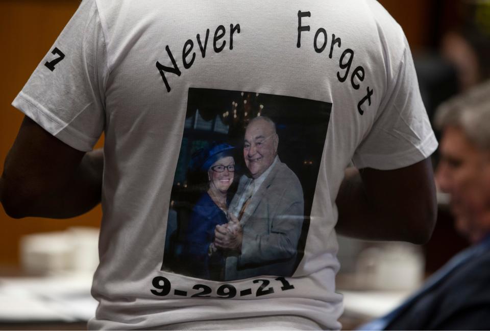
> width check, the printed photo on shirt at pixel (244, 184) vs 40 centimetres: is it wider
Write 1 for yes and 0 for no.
0
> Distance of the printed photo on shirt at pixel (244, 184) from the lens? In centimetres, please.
157.7 centimetres, roughly.
